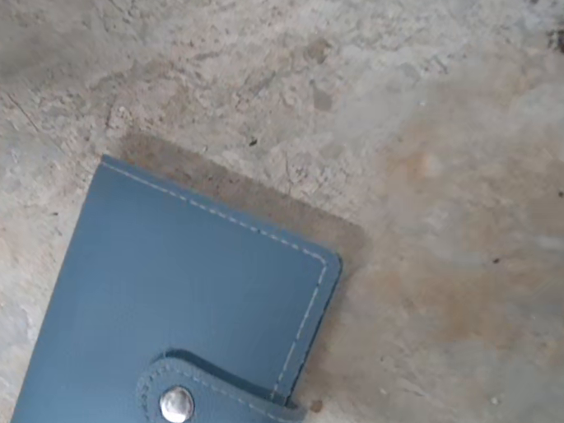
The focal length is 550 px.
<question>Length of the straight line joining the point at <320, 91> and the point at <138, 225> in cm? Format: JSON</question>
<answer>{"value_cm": 6.3}</answer>
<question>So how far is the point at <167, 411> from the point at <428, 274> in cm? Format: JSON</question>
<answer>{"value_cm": 8.0}</answer>
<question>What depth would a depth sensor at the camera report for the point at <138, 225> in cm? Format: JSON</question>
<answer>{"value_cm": 15.6}</answer>
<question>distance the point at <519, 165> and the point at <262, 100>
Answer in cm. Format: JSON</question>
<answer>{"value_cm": 7.1}</answer>
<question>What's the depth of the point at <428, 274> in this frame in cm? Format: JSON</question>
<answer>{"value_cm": 16.1}</answer>
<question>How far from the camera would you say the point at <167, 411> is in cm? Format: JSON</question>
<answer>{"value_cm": 14.4}</answer>
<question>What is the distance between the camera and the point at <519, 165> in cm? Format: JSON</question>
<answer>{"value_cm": 16.1}</answer>
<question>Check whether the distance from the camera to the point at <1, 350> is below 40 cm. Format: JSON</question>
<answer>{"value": true}</answer>
